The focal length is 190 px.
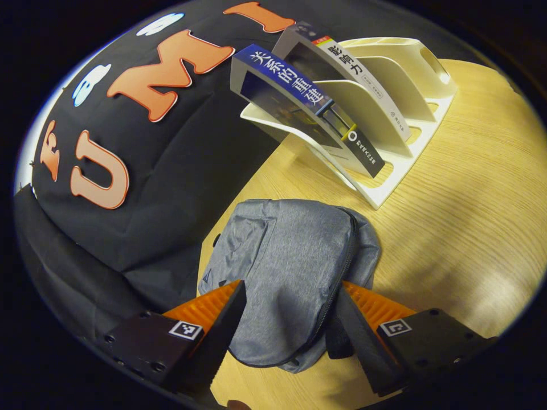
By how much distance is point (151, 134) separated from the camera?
0.459 meters

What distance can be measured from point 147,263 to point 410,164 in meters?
1.025

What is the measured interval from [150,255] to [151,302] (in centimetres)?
27.4

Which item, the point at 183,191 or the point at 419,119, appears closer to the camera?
the point at 419,119

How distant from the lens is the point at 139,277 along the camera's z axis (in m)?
0.657

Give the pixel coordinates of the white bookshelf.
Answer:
[404,147]

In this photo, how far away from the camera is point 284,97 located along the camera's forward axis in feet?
0.561

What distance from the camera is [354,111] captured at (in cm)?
19.4

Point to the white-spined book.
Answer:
[360, 74]

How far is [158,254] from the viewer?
0.701 m

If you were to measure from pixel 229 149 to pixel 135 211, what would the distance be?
1.536 feet

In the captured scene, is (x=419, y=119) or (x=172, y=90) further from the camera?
(x=172, y=90)

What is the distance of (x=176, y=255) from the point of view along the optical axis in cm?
73.9

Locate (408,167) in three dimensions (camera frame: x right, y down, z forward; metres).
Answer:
(0.178, -0.058, 0.189)

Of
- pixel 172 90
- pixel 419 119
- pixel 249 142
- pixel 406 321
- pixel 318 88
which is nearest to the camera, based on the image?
pixel 406 321

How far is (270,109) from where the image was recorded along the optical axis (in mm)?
253

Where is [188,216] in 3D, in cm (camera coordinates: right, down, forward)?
(-34.4, 5.2, 68.2)

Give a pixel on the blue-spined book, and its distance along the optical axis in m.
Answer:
(292, 85), 0.148 m

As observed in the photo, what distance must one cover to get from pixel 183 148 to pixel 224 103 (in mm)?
214

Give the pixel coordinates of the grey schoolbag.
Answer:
[286, 267]

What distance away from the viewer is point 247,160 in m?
0.644

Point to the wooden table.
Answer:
(468,216)
